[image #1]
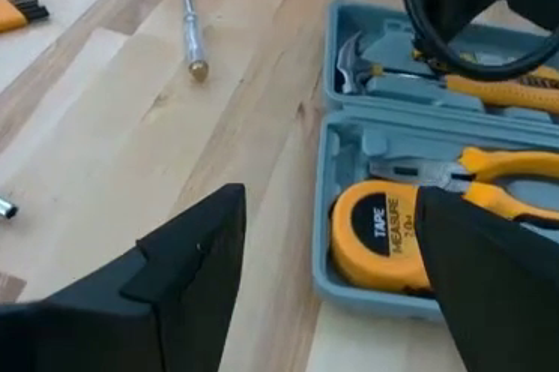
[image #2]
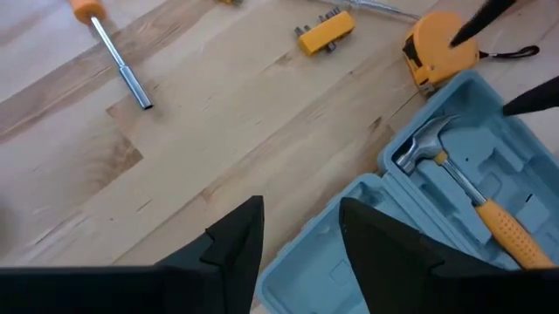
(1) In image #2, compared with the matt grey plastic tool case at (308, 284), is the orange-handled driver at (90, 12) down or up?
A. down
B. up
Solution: B. up
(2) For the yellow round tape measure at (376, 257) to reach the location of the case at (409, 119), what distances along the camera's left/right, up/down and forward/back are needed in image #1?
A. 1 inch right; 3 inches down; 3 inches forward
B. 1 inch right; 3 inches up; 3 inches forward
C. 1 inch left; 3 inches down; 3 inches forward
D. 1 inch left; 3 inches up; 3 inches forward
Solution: B. 1 inch right; 3 inches up; 3 inches forward
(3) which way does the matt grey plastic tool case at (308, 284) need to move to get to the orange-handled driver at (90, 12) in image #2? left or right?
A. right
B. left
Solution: B. left
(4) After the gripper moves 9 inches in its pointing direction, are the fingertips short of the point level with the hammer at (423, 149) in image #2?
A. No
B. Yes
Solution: A. No
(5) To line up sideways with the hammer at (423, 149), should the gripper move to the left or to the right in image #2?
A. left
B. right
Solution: B. right
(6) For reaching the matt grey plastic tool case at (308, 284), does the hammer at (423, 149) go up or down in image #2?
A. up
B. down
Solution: B. down
